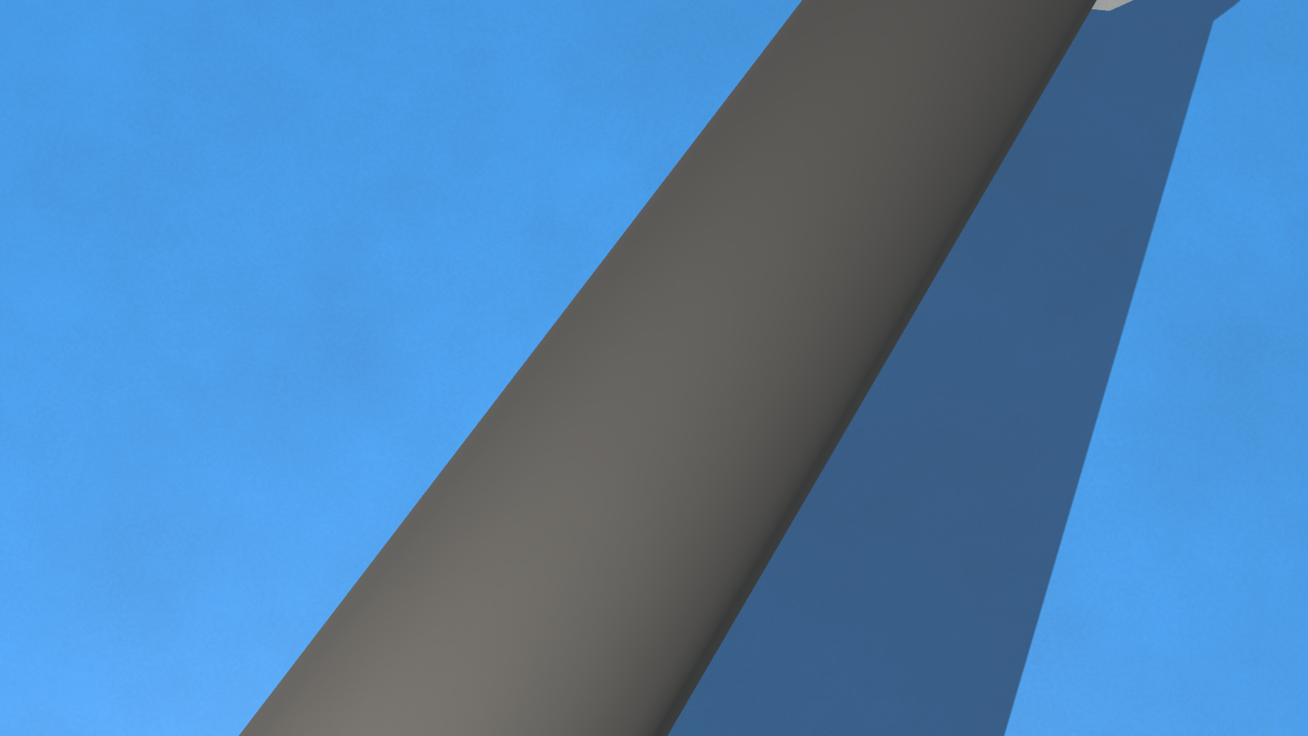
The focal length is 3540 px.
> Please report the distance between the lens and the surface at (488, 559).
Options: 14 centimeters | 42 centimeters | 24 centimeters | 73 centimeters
42 centimeters
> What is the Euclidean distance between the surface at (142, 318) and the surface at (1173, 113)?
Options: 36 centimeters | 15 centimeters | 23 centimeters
23 centimeters
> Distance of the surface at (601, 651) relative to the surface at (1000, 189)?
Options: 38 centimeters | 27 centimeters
38 centimeters
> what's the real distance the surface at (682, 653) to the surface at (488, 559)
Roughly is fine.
3 centimeters.
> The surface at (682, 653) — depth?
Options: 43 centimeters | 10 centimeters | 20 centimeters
43 centimeters
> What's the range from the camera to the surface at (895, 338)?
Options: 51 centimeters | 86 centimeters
51 centimeters
